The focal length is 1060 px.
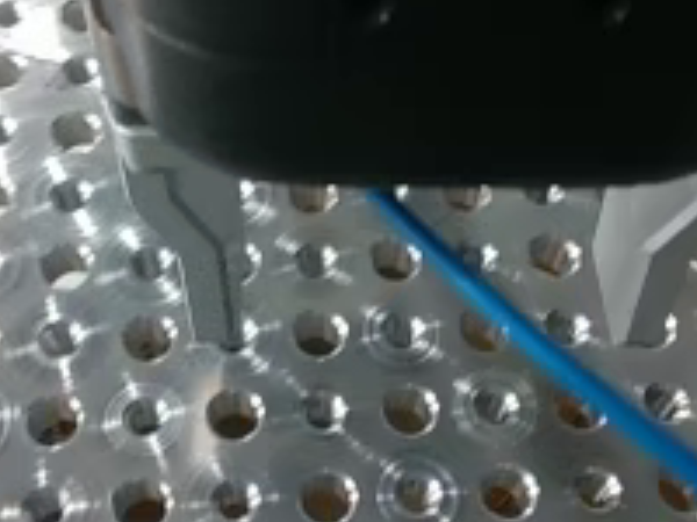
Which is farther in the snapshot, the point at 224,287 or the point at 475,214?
the point at 475,214

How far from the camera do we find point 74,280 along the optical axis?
181mm

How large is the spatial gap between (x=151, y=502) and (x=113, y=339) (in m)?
0.03

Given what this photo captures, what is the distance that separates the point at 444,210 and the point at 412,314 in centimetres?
2.2

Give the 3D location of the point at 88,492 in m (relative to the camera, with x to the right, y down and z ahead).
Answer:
(-0.040, 0.036, 0.163)

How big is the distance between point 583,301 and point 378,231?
0.124 feet

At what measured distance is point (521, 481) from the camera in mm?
169

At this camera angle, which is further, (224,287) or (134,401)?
(134,401)

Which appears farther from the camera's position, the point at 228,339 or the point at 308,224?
the point at 308,224

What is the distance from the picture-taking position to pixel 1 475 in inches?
6.43

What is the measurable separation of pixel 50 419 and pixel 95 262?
2.8 cm

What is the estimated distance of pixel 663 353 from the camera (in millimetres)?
180

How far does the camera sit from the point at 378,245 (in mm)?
188

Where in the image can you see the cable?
(559, 363)

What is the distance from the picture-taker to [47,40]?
0.21 meters

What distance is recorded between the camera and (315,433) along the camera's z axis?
16.9 cm

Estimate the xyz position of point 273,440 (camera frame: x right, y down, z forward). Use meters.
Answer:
(-0.012, 0.029, 0.169)

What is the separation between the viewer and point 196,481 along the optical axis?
164mm
